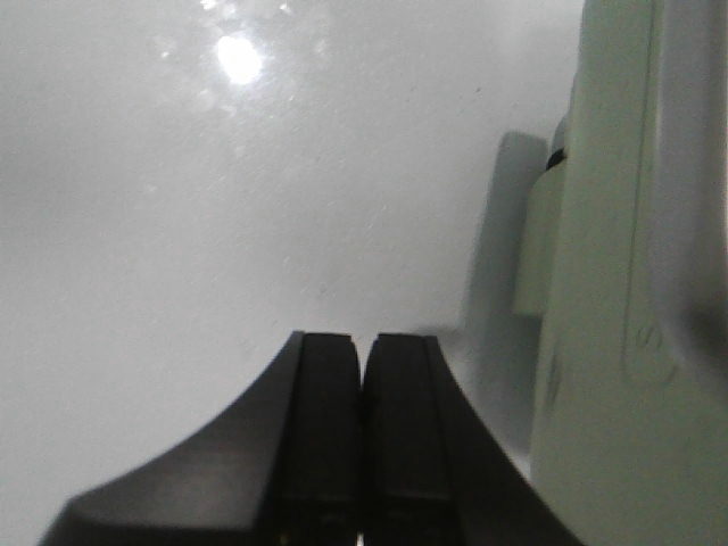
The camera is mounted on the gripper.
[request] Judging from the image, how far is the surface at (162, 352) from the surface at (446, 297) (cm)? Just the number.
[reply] 15.9
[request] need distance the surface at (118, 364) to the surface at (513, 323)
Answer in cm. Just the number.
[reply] 21.9
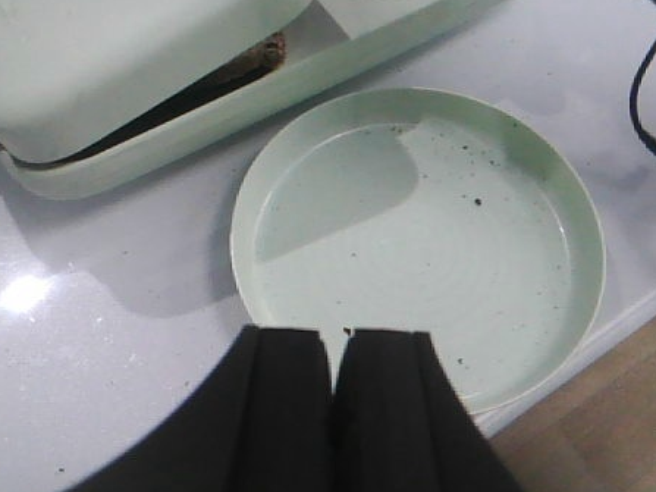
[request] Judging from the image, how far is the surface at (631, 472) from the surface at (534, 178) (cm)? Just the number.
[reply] 81.1
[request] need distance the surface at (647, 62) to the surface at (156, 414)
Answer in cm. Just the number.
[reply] 34.9
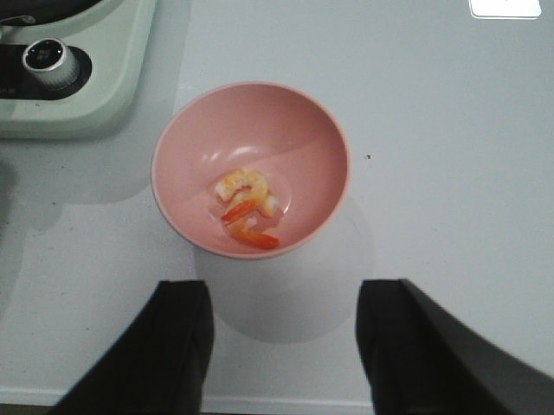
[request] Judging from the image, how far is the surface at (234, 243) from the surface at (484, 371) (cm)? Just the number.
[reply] 24.6
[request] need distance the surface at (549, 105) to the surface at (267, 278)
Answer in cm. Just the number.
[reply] 28.3
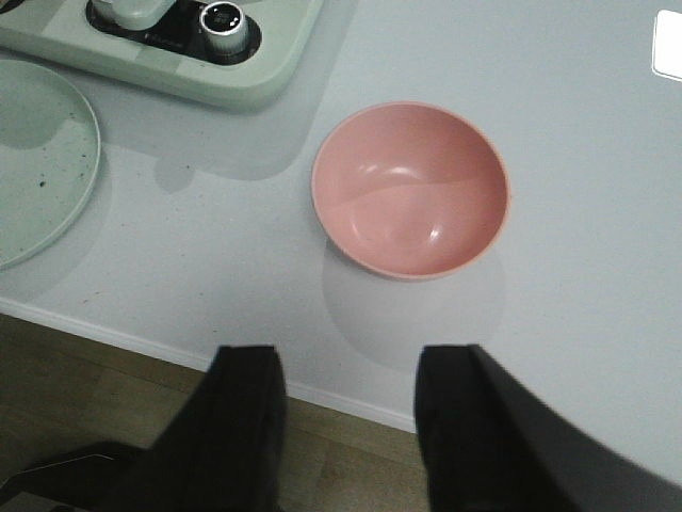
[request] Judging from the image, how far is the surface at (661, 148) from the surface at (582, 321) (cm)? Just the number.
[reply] 17.5
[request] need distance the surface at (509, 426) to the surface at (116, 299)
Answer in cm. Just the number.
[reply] 34.6
